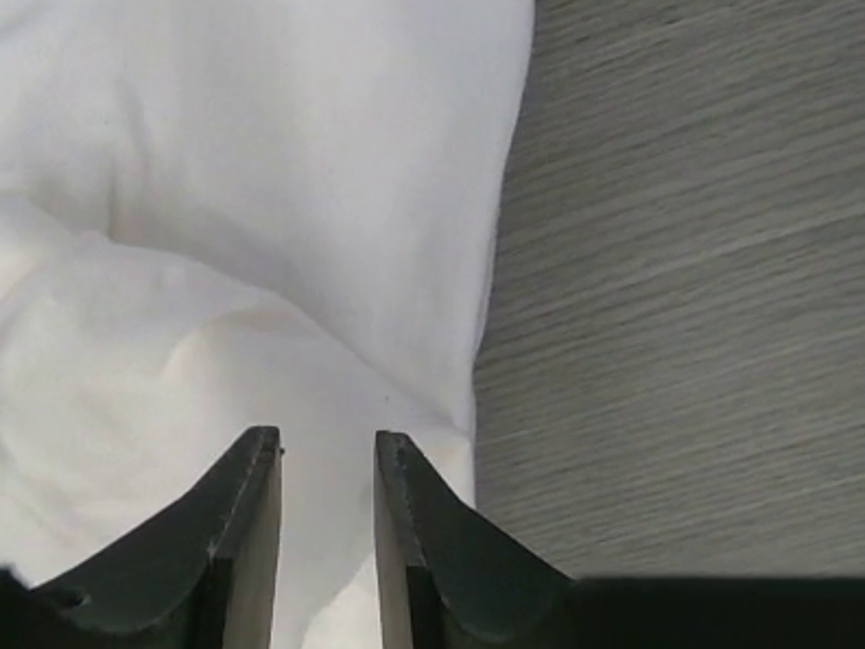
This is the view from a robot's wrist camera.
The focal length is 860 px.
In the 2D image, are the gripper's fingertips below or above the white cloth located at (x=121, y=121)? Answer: Below
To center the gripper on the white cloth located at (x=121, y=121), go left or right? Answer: Left
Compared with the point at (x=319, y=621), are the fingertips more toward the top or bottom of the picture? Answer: Top
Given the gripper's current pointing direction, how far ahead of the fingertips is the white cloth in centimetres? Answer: 9.4 cm
